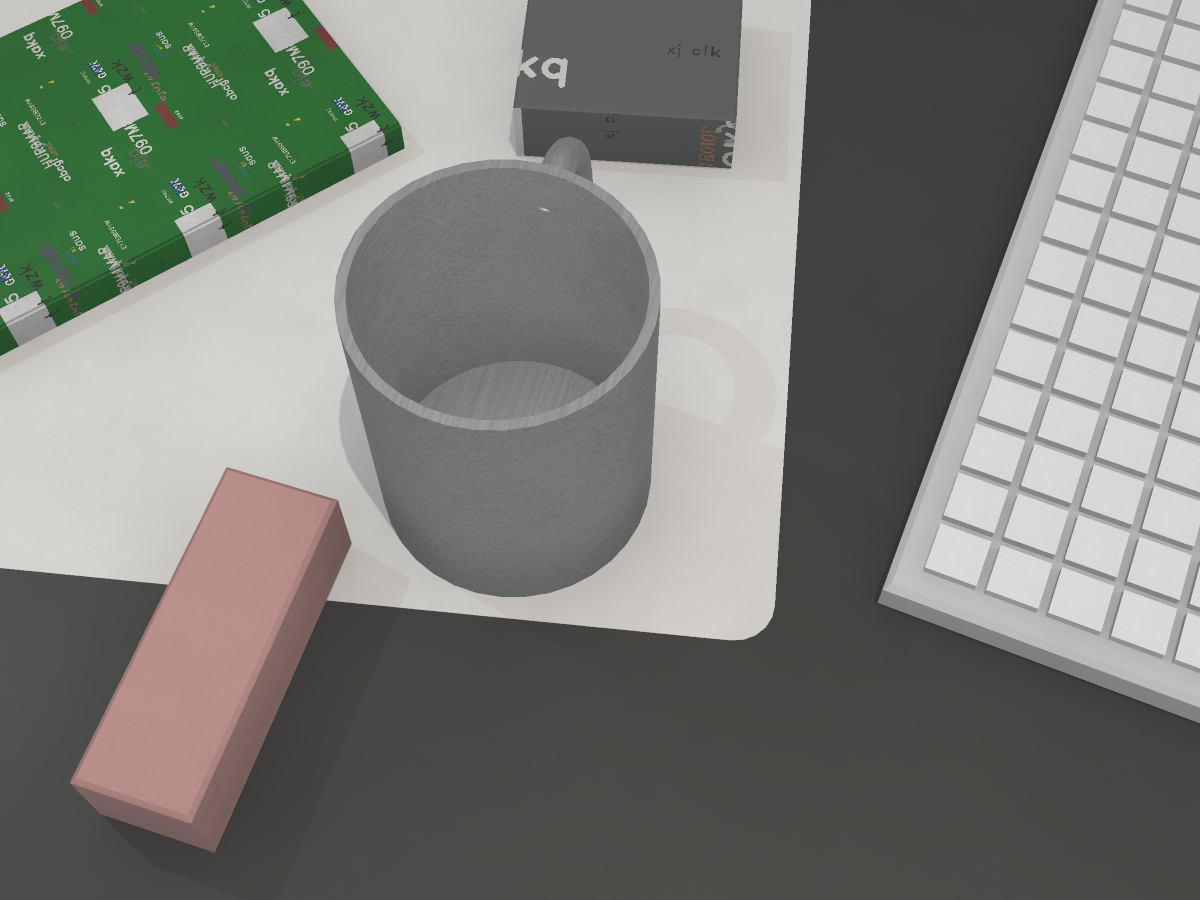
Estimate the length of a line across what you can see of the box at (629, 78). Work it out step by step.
Real size: about 7.7 cm
Opposite edges: (518, 73), (737, 84)
Size in pixels = sqrt((737 - 518)^2 + (84 - 73)^2) = 219 px
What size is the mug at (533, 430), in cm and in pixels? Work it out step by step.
Real size: about 13.3 cm
Opposite edges: (462, 163), (574, 583)
Size in pixels = sqrt((574 - 462)^2 + (583 - 163)^2) = 435 px
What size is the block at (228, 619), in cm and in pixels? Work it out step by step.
Real size: about 10.5 cm
Opposite edges: (138, 826), (288, 486)
Size in pixels = sqrt((288 - 138)^2 + (826 - 486)^2) = 372 px
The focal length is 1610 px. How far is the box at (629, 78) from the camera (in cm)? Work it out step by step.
Distance from the camera = focal length * real size / size in pixels = 1610 * 7.7 / 219 = 56.6 cm
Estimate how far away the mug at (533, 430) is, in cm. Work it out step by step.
Distance from the camera = focal length * real size / size in pixels = 1610 * 13.3 / 435 = 49.2 cm
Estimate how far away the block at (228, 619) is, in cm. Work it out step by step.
Distance from the camera = focal length * real size / size in pixels = 1610 * 10.5 / 372 = 45.4 cm
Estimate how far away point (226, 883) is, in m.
0.46
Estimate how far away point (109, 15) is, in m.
0.59
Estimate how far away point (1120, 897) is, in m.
0.45
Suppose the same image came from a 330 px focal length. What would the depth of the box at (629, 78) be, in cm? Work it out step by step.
Distance from the camera = focal length * real size / size in pixels = 330 * 7.7 / 219 = 11.6 cm
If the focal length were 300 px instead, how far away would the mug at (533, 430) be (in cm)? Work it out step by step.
Distance from the camera = focal length * real size / size in pixels = 300 * 13.3 / 435 = 9.2 cm
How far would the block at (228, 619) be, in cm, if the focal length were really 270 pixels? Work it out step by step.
Distance from the camera = focal length * real size / size in pixels = 270 * 10.5 / 372 = 7.6 cm
